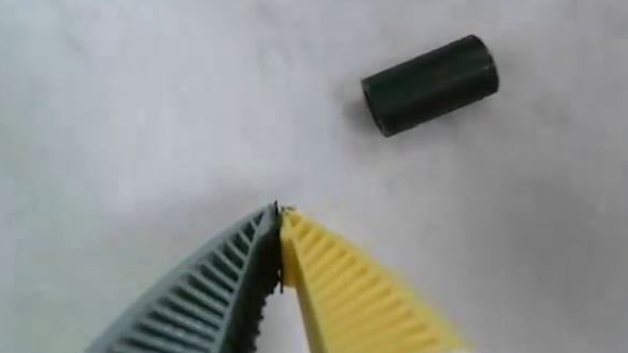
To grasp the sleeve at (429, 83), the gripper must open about 0.018 m.
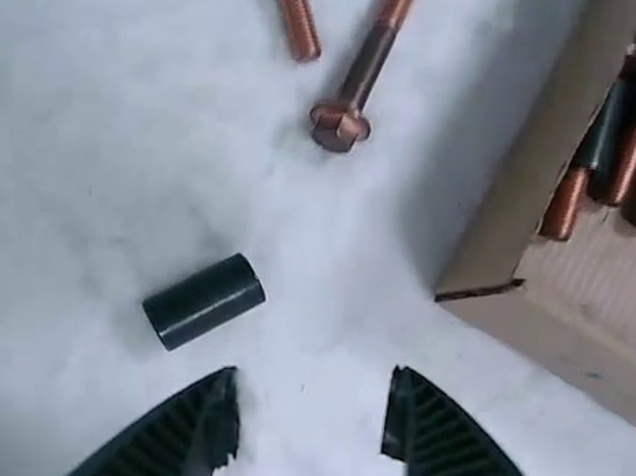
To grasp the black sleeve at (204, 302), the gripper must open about 0.017 m.
